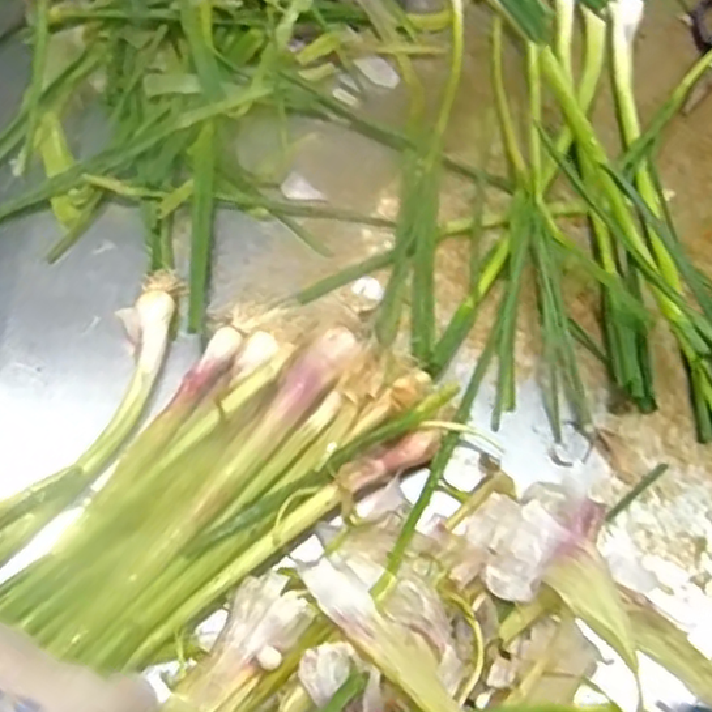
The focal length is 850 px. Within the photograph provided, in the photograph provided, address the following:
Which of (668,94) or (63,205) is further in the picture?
(668,94)

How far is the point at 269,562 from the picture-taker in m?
0.588

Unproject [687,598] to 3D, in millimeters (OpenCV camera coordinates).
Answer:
(242, 177, 616)

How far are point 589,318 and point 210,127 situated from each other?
37.7cm

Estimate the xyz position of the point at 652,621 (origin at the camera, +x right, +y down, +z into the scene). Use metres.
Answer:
(0.210, 0.188, 0.598)

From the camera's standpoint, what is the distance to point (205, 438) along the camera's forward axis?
0.611 meters

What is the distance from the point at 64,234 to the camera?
741 millimetres

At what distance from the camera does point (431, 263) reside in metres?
0.738

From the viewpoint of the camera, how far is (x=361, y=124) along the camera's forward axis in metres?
0.822

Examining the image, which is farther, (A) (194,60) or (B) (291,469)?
(A) (194,60)

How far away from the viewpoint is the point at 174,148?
2.520 ft

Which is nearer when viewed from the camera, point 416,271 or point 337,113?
point 416,271

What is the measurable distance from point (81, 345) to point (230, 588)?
244 millimetres

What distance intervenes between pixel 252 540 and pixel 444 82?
0.505 m

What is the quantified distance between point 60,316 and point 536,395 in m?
0.392

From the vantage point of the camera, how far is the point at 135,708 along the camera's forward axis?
0.329 m

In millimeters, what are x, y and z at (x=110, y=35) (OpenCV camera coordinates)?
(-229, -298, 807)

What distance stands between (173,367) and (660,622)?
41.6 cm

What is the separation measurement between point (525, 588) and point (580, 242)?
1.086ft

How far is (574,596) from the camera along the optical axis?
1.757 ft

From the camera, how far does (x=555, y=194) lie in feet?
2.623

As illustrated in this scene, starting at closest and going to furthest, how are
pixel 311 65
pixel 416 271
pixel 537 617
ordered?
pixel 537 617
pixel 416 271
pixel 311 65

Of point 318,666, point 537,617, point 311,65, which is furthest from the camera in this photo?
point 311,65
